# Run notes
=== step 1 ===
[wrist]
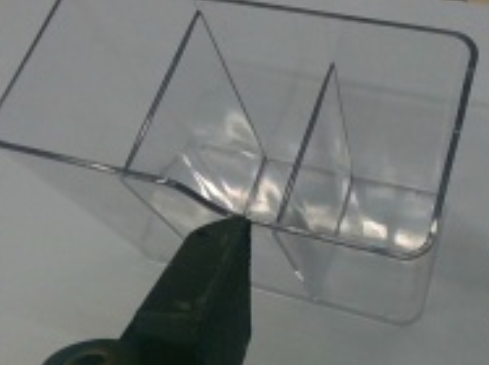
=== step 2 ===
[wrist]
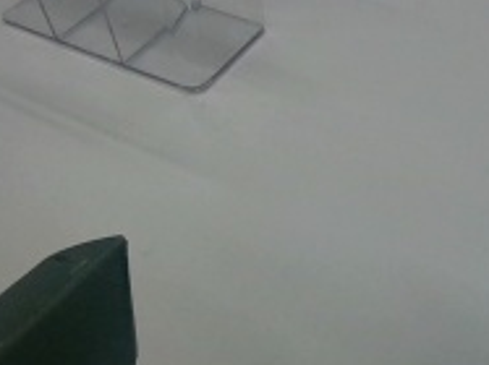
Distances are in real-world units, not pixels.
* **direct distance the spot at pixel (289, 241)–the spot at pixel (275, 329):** 35 millimeters.
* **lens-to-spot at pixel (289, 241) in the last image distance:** 203 millimeters.
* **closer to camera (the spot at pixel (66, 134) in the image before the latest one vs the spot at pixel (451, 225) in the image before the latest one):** The spot at pixel (66, 134) in the image before the latest one.
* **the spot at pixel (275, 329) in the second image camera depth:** 180 millimeters.
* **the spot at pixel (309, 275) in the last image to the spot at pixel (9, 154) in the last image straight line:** 136 millimeters.
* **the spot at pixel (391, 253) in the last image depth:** 193 millimeters.
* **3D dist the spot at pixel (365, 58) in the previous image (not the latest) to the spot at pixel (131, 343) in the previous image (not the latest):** 124 millimeters.
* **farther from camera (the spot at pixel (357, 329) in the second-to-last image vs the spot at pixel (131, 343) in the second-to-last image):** The spot at pixel (357, 329) in the second-to-last image.
